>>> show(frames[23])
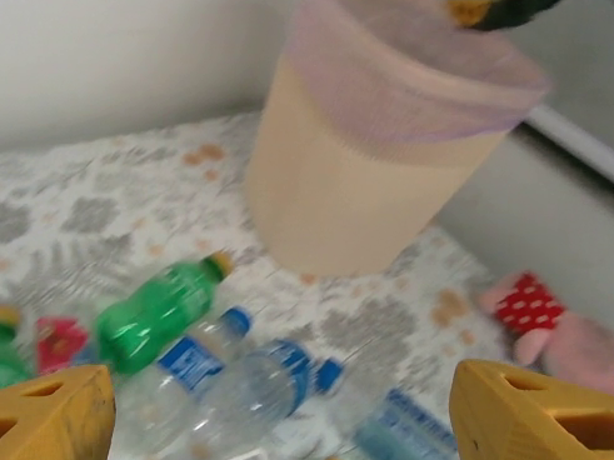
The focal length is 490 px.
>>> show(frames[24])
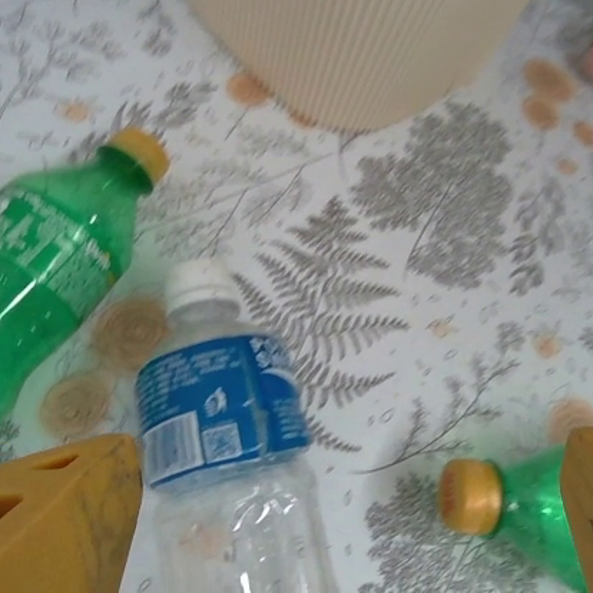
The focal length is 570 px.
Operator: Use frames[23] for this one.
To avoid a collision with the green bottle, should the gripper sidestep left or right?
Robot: right
